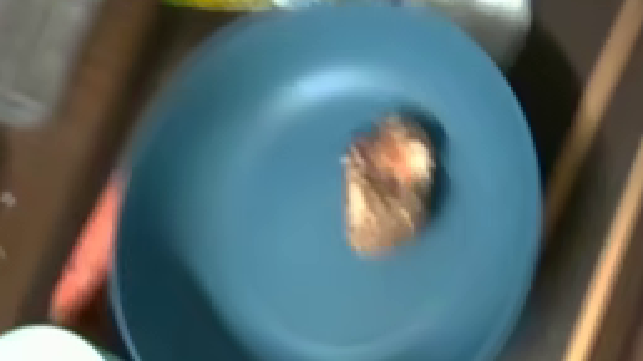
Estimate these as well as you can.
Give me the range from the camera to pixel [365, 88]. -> 390 millimetres
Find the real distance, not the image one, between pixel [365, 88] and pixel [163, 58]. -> 137 millimetres
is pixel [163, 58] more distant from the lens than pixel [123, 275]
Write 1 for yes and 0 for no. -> 1
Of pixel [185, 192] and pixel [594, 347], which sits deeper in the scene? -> Pixel [185, 192]
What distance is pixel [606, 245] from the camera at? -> 332 millimetres
